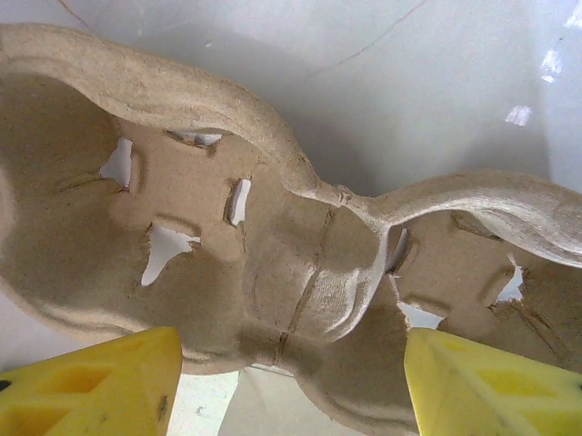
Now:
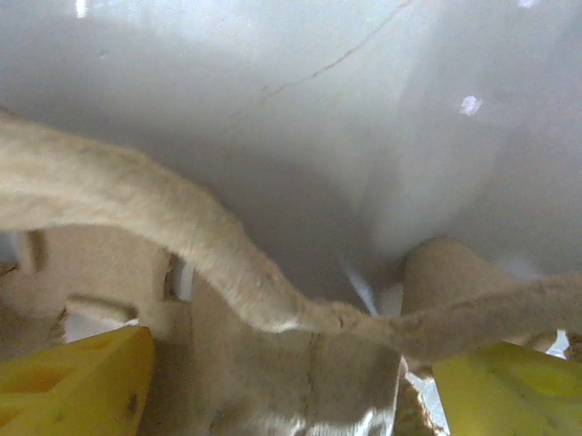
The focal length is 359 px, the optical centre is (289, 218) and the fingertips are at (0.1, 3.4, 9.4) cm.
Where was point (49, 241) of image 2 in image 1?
[149, 170]
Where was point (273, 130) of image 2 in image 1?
[310, 99]
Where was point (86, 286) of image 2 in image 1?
[168, 208]
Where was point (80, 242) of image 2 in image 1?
[170, 172]
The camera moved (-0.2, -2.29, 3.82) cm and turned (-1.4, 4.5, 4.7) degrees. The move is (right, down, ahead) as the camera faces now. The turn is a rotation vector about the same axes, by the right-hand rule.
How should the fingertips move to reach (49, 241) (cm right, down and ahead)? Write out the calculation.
In image 1: (149, 170)
Lens distortion: small
Without the rotation = (149, 170) rotated by (1.4, -4.5, -4.7) degrees = (111, 172)
Parallax in y = 172 - 241 = -69 px
Pixels from centre = 172 - 218 = -46 px
Depth = (focal length · move down - pixels from centre · move ahead) / parallax = (359 · (-2.29) - (-46) · 3.82) / (-69) = (-822.11 - (-175.72)) / (-69) = -646.39 / (-69) = 9.4 cm
Right of the camera = (x - centre x) · depth / focal length = (49 - 289) · 9.4 / 359 = -6.3 cm
Down from the camera = (y - centre y) · depth / focal length = (241 - 218) · 9.4 / 359 = 0.6 cm
Offset = (right, down, depth) - fingertips = (-6.3, 0.6, 9.4) - (0.1, 3.4, 9.4) = (-6.4, -2.8, 0.0) cm
Between the fingers? no
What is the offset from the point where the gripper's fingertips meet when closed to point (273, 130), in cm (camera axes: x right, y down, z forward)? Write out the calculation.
In image 1: (310, 99)
Lens distortion: small
Without the rotation = (310, 99) rotated by (1.4, -4.5, -4.7) degrees = (272, 89)
Parallax in y = 89 - 130 = -41 px
Pixels from centre = 89 - 218 = -129 px
Depth = (focal length · move down - pixels from centre · move ahead) / parallax = (359 · (-2.29) - (-129) · 3.82) / (-41) = (-822.11 - (-492.78)) / (-41) = -329.33 / (-41) = 8.0 cm
Right of the camera = (x - centre x) · depth / focal length = (273 - 289) · 8.0 / 359 = -0.4 cm
Down from the camera = (y - centre y) · depth / focal length = (130 - 218) · 8.0 / 359 = -2.0 cm
Offset = (right, down, depth) - fingertips = (-0.4, -2.0, 8.0) - (0.1, 3.4, 9.4) = (-0.5, -5.4, -1.4) cm
Between the fingers? no
